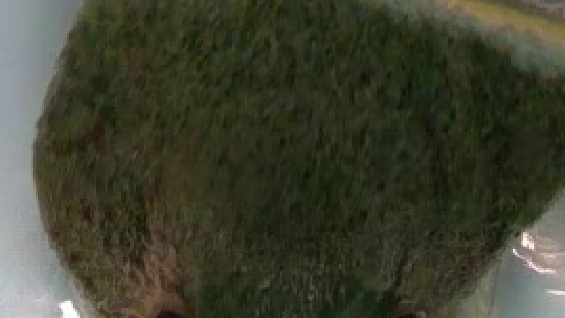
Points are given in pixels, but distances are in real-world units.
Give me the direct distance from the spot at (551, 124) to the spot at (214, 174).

4.1 centimeters.

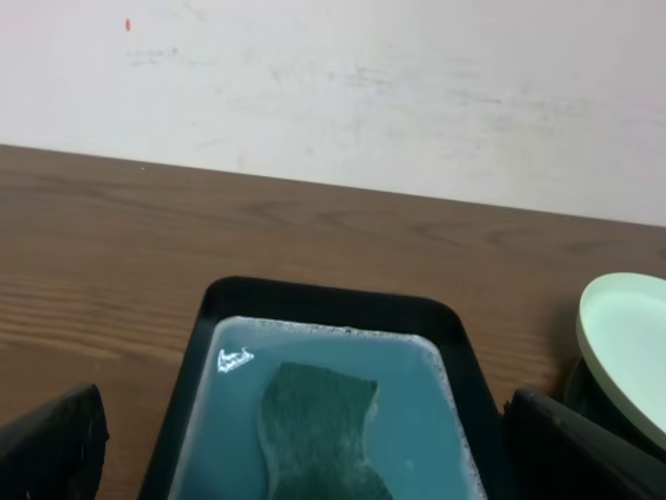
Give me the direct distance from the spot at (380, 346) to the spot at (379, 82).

34.2 centimeters.

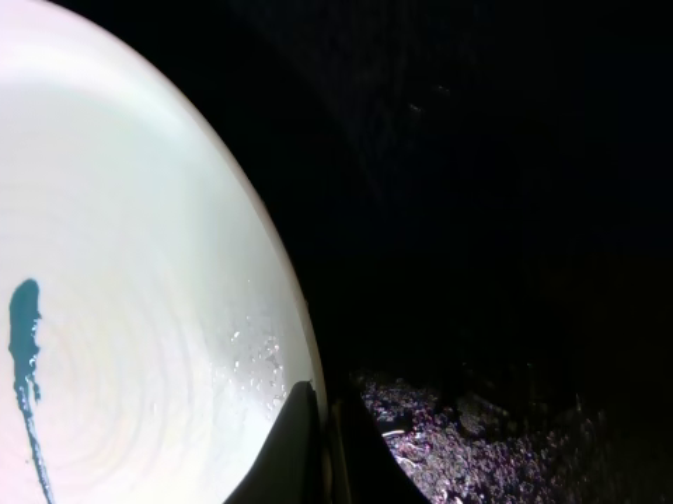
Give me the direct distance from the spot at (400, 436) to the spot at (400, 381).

1.4 centimeters.

